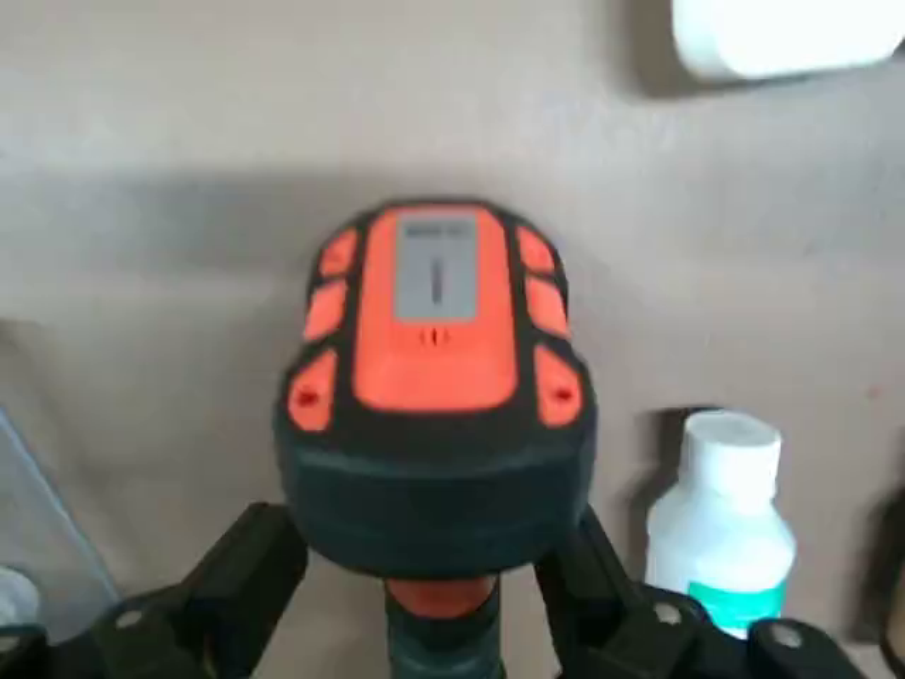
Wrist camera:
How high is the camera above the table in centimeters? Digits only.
17.8
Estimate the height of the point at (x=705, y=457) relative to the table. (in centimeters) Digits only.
2.8
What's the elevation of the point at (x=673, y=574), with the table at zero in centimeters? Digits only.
3.2
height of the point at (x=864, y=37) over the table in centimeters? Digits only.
2.0
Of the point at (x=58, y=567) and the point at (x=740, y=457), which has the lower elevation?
point at (x=58, y=567)
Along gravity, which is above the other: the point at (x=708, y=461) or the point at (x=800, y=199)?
point at (x=708, y=461)
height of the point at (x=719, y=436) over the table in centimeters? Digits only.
2.4
